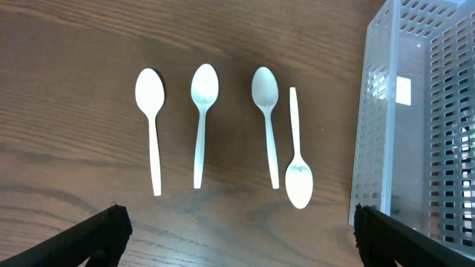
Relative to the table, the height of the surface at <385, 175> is 8.3 centimetres.
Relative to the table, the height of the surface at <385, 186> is 8.2 centimetres.
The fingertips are 21.8 centimetres off the table.
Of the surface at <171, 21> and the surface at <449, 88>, the surface at <171, 21> is lower.
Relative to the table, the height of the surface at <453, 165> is 4.1 centimetres.
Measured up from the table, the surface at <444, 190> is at 2.8 centimetres.
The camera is 31.8 centimetres above the table.
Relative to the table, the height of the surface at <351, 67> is 0.0 centimetres.
